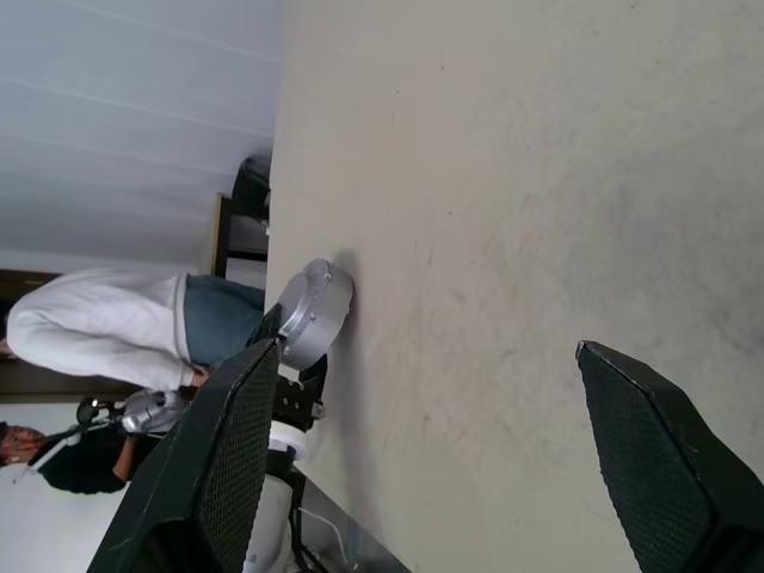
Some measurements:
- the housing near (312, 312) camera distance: 0.35m
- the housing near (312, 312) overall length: 0.09m
